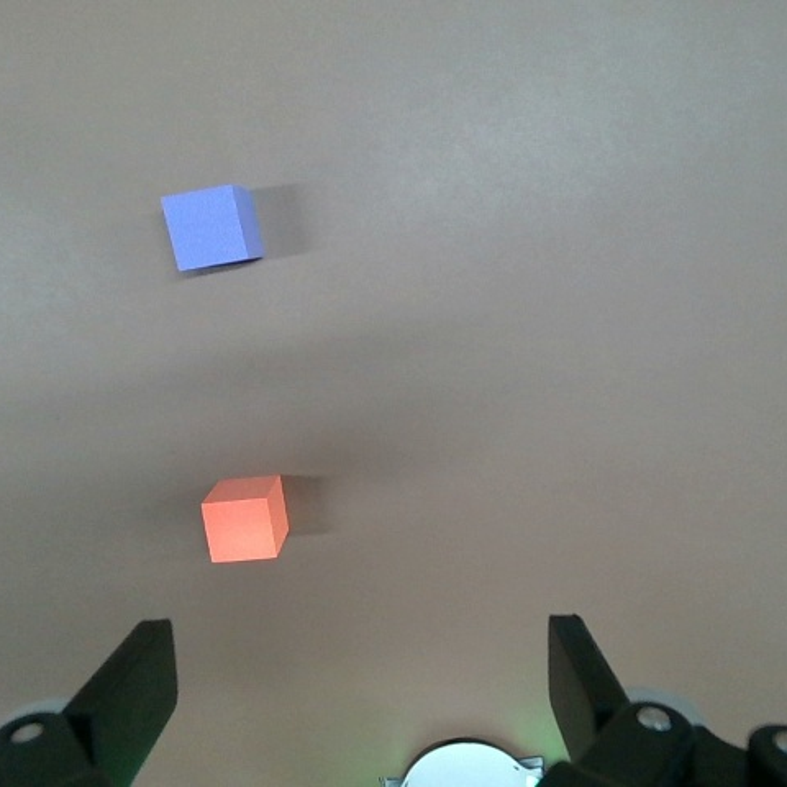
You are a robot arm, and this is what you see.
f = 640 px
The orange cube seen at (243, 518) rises 5.9 cm from the tabletop.
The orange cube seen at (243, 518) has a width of 7.5 cm.
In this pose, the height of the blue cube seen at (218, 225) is 6.1 cm.
